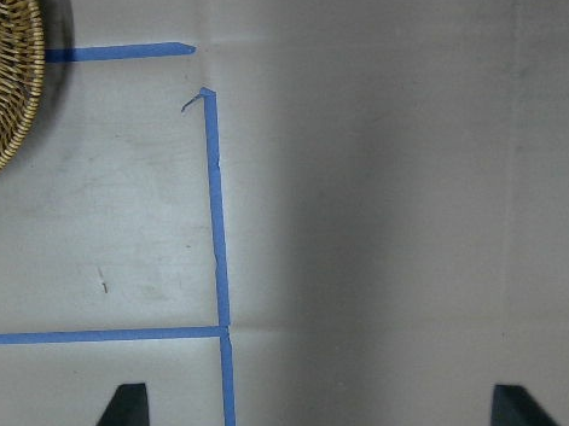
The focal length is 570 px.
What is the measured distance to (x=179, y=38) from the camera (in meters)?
0.43

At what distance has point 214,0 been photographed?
420 mm

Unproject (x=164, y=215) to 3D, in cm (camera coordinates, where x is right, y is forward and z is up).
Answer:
(-9.7, 45.6, -0.2)

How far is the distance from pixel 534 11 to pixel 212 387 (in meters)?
0.40

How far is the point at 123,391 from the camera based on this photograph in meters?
0.14

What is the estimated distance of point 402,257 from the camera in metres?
0.46

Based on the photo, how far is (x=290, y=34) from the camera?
1.395 ft

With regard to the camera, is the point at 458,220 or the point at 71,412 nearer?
the point at 458,220

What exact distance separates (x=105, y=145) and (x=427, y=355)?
0.32 metres

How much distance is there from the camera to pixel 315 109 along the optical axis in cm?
43.7

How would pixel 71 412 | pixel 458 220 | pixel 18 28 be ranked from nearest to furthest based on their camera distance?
1. pixel 18 28
2. pixel 458 220
3. pixel 71 412

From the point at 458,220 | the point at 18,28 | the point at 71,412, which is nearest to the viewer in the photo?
the point at 18,28

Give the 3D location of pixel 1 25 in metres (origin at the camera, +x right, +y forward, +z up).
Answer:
(-0.212, 0.418, 0.141)

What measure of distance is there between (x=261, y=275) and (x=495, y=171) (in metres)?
0.20

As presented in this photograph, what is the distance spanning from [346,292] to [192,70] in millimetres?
217

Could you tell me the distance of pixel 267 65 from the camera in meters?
0.43

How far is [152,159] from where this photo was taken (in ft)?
1.46

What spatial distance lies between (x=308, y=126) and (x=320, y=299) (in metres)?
0.14

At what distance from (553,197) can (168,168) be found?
1.008 ft

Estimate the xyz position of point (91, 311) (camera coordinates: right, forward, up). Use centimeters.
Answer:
(-16.4, 47.5, -8.4)

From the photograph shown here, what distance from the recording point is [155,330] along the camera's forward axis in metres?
0.48

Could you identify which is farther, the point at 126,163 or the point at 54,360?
the point at 54,360

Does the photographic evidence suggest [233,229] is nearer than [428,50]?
No
